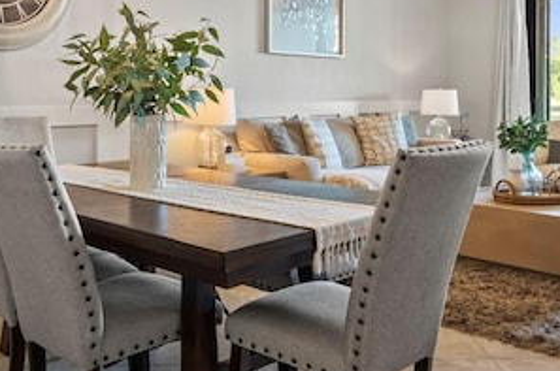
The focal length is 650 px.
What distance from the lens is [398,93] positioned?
6.33 metres

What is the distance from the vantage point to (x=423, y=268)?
1740 millimetres

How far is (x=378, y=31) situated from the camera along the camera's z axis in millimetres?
5980

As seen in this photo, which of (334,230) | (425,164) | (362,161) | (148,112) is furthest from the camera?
(362,161)

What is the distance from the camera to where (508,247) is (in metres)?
3.70

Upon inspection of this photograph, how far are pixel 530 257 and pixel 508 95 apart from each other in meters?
3.29

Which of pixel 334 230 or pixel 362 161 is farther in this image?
pixel 362 161

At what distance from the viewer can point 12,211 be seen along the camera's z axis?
1.80 meters

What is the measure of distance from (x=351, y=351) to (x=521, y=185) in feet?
8.75

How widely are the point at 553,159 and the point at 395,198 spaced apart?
14.5 ft

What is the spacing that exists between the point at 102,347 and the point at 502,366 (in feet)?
5.31

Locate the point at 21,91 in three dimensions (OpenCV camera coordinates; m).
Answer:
(-1.41, -0.52, 3.53)

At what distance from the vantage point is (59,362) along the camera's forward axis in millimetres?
2729

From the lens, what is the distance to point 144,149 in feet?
8.10

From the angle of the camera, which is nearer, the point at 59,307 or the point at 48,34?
the point at 59,307

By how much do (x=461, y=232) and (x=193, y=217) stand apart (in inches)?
30.8

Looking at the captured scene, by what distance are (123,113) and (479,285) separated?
226cm

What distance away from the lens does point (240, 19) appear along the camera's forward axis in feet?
15.3

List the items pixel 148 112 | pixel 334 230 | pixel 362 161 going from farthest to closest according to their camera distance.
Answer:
1. pixel 362 161
2. pixel 148 112
3. pixel 334 230

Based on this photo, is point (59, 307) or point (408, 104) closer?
point (59, 307)

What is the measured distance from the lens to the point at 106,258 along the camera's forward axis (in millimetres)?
2568

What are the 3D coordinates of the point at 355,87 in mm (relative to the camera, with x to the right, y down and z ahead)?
(685, -895, 5815)

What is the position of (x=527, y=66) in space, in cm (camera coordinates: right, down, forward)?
(249, -120, 642)
